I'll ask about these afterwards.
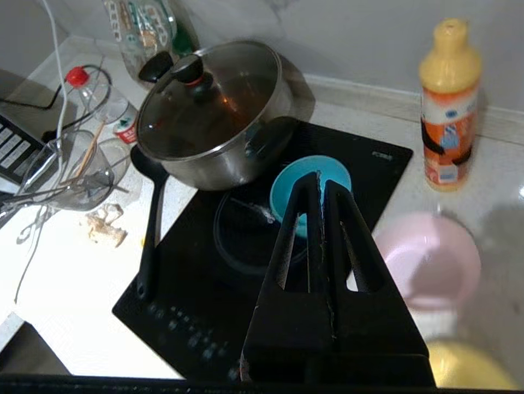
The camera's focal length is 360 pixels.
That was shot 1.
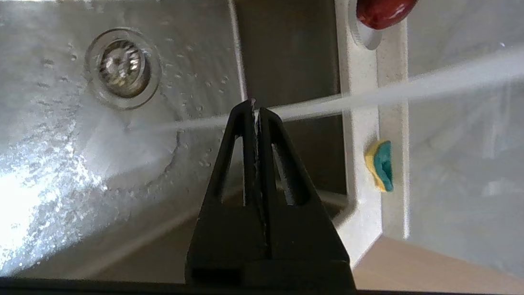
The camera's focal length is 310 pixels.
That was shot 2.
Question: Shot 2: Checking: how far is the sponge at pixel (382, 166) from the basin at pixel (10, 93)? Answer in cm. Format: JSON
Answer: {"estimate_cm": 57.2}

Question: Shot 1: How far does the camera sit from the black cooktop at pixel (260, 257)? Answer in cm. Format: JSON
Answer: {"estimate_cm": 50.9}

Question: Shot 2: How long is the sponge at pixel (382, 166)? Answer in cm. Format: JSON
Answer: {"estimate_cm": 9.2}

